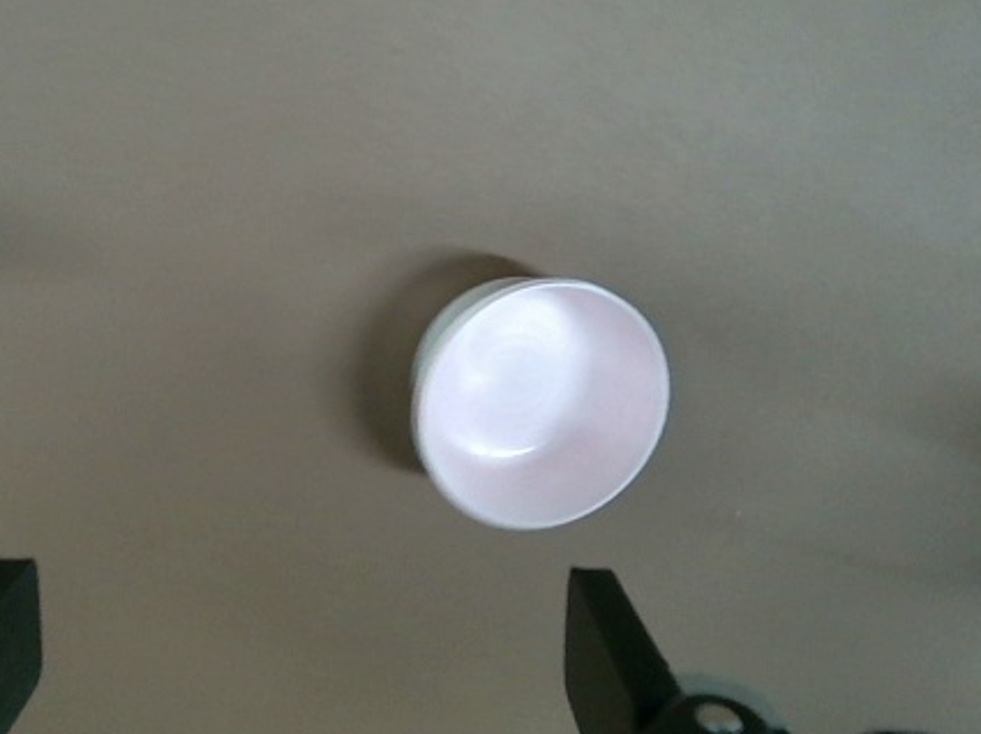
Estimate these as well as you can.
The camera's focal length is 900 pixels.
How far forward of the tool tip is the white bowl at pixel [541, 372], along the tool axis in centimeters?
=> About 26.9 centimetres.
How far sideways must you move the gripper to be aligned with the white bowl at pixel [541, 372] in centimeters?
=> 9.7 centimetres right.
